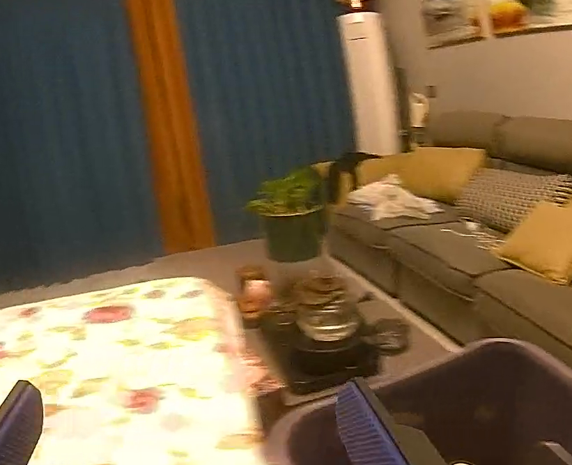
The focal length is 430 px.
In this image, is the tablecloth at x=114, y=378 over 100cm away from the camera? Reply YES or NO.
NO

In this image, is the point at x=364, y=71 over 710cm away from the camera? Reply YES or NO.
NO

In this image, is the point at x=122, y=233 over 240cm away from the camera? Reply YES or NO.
YES

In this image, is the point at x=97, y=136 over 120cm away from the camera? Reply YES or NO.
YES

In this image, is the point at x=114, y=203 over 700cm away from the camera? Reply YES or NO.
NO

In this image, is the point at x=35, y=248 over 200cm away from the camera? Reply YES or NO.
YES

